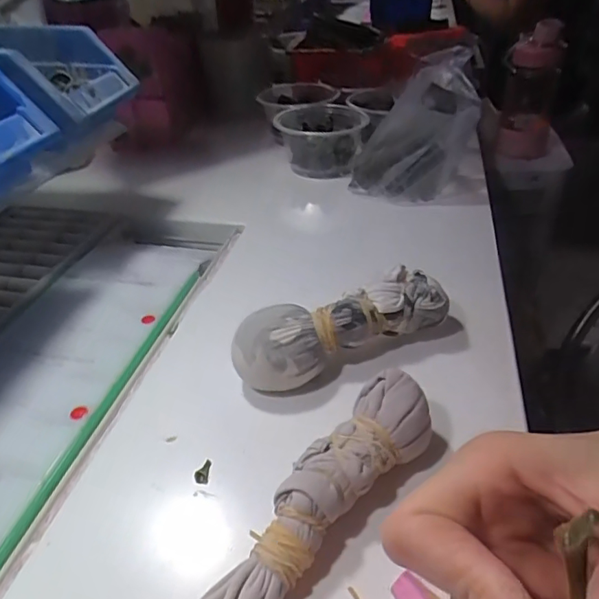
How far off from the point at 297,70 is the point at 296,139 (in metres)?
0.366

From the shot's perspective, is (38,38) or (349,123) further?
(349,123)

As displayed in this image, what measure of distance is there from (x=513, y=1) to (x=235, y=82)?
2.932 ft

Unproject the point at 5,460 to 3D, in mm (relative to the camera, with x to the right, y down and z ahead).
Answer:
(-170, 93, 291)

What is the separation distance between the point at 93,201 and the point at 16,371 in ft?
0.940

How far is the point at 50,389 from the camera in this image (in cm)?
33.5

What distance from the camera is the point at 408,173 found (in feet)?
1.773

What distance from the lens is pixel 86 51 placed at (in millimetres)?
449

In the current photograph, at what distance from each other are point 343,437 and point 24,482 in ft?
0.587

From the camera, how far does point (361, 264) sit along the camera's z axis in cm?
66.9

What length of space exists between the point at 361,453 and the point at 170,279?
25.0 centimetres

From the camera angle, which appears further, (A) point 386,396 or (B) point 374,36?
(B) point 374,36

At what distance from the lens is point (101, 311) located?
40.4cm

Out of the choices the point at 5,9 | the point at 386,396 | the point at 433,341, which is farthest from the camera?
the point at 5,9

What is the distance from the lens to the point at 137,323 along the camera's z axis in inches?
15.41

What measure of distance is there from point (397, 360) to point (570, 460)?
0.700ft

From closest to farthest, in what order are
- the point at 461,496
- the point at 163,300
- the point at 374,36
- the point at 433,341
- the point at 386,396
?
the point at 461,496 → the point at 386,396 → the point at 433,341 → the point at 163,300 → the point at 374,36

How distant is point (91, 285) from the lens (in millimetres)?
434

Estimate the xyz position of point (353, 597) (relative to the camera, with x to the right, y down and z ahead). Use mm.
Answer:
(25, 139, 234)

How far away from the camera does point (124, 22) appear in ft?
2.314

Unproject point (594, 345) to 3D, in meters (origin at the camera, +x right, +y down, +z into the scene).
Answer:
(0.496, 0.078, 0.845)

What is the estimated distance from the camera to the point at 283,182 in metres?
0.633
